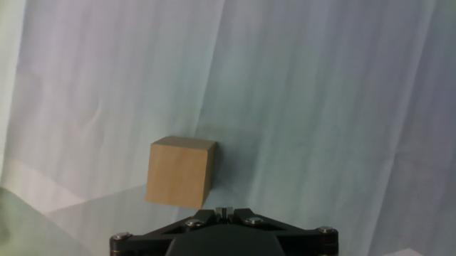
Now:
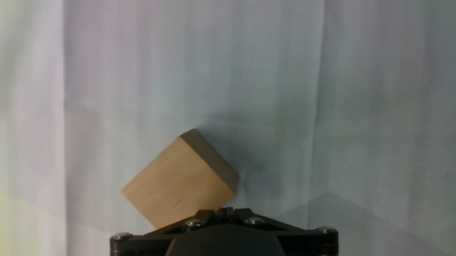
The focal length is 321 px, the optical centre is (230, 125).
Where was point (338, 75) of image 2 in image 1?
[218, 77]
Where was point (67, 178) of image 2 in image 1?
[8, 129]
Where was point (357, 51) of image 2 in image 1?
[234, 61]
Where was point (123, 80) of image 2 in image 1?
[56, 60]
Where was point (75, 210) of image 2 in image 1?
[11, 154]
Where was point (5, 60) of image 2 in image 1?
out of view
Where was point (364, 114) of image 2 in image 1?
[234, 110]
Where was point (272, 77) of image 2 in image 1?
[169, 73]
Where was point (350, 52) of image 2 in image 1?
[228, 61]
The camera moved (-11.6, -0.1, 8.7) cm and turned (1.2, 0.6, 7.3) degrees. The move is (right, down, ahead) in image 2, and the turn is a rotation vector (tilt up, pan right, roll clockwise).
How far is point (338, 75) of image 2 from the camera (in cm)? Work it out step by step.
Match in image 1: (218, 77)
Lens distortion: small
With the camera's turn undone = (218, 77) rotated by (-1.2, -0.6, -7.3) degrees = (209, 86)
Shift in x = 209 − 338 = -129 px
Pixels from centre = 209 − 230 = -21 px
Depth = (focal length × move right − pixels from centre × move ahead) / shift = (321 × (-11.6) − (-21) × 8.7) / (-129) = (-3723.6 − (-182.7)) / (-129) = -3540.9 / (-129) = 27.4 cm
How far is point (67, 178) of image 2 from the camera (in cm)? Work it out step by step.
Match in image 1: (8, 129)
Lens distortion: small
With the camera's turn undone = (8, 129) rotated by (-1.2, -0.6, -7.3) degrees = (5, 164)
Shift in x = 5 − 67 = -62 px
Pixels from centre = 5 − 230 = -225 px
Depth = (focal length × move right − pixels from centre × move ahead) / shift = (321 × (-11.6) − (-225) × 8.7) / (-62) = (-3723.6 − (-1957.5)) / (-62) = -1766.1 / (-62) = 28.5 cm
